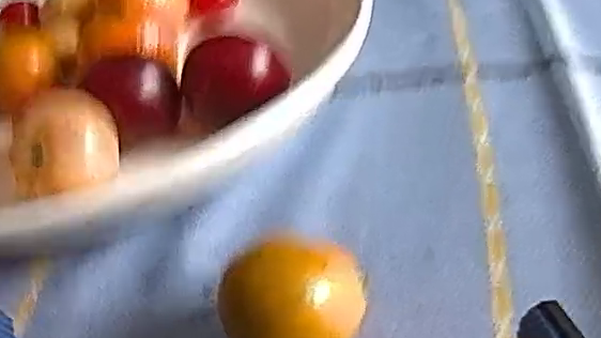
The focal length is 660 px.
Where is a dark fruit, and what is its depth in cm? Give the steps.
Location: (140, 91)
Opposite edges: (109, 57), (165, 135)
Size in the image = √((165 − 109)² + (135 − 57)²) = 96 px
Actual size ≈ 3.6 cm
Depth = focal length × actual size ÷ size in the image = 660 × 3.6 ÷ 96 = 24.8 cm
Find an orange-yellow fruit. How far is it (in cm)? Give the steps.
Location: (288, 298)
Opposite edges: (219, 287), (362, 321)
Size in the image = √((362 − 219)² + (321 − 287)²) = 147 px
Actual size ≈ 3.8 cm
Depth = focal length × actual size ÷ size in the image = 660 × 3.8 ÷ 147 = 17.1 cm
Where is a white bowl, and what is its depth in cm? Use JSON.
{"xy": [306, 4], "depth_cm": 31.6}
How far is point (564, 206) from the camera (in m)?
0.200
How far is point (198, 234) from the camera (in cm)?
22.6
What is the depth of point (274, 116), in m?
0.208
